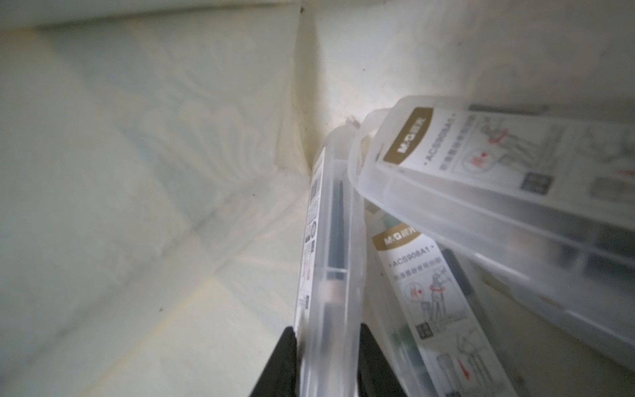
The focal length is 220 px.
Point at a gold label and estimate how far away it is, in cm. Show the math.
Location: (413, 131)
Edges: (393, 163), (428, 107)
Size in the image = √((428 − 393)² + (163 − 107)²) = 66 px
Real size ≈ 2.3 cm
Distance from the camera = focal length × real size ÷ size in the image = 220 × 2.3 ÷ 66 = 7.7 cm
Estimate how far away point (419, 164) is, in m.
0.075
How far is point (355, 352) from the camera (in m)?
0.083
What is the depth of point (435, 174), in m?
0.071
